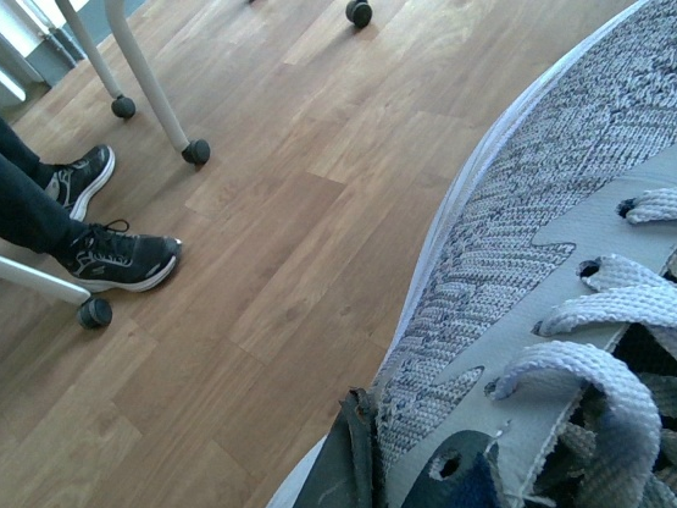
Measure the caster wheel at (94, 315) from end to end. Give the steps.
Actual size ~ 5.6 cm
Edge pixels: (94, 298), (94, 329)
Apparent size = 329 - 298 = 31 px
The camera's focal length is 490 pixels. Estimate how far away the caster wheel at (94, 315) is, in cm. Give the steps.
Distance from the camera = focal length * actual size / apparent size = 490 * 5.6 / 31 = 88.5 cm
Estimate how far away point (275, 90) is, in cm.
110.9
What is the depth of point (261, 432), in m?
0.665
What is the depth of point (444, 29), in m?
1.002
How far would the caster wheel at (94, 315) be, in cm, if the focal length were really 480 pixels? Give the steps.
Distance from the camera = focal length * actual size / apparent size = 480 * 5.6 / 31 = 86.7 cm
